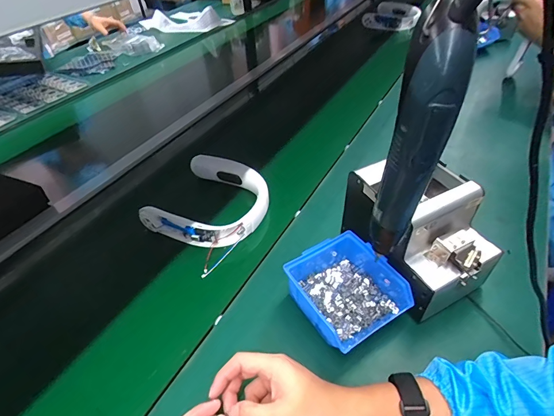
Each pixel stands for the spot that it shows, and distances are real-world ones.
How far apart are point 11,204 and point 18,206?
0.044 feet

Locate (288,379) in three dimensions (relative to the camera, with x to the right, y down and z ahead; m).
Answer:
(0.011, 0.173, 0.349)

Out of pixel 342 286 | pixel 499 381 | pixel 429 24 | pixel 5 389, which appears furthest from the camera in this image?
pixel 5 389

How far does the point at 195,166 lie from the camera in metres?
0.73

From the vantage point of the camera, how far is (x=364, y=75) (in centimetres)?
71.3

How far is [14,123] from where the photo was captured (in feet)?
3.25

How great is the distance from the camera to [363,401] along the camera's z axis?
35.1 centimetres

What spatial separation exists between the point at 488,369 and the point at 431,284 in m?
0.13

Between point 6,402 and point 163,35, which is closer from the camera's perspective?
point 6,402

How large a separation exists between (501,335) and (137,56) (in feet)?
4.99

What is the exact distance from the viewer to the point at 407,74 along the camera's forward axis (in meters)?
0.21

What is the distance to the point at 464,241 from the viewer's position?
45.0cm

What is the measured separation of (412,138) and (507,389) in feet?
0.92

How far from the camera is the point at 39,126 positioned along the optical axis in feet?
3.34

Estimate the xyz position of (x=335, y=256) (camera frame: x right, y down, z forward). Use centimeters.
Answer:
(9.1, 7.6, 54.3)

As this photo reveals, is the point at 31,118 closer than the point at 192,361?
No

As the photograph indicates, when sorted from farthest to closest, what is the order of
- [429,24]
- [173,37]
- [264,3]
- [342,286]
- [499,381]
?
[264,3]
[173,37]
[342,286]
[499,381]
[429,24]

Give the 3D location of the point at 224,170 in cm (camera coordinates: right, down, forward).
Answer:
(-10.7, -7.6, 70.4)

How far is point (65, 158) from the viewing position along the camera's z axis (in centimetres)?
179.1

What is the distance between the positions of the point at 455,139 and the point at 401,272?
18.08 inches

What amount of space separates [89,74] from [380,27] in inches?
48.68

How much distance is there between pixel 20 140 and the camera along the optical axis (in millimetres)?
995

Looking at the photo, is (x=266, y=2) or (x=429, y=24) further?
(x=266, y=2)
